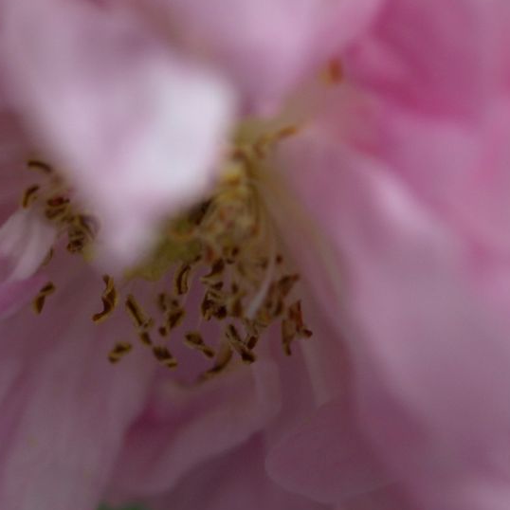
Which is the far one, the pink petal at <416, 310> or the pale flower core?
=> The pale flower core.
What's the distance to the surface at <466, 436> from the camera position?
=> 8.8cm.
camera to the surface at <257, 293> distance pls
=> 12.3cm.
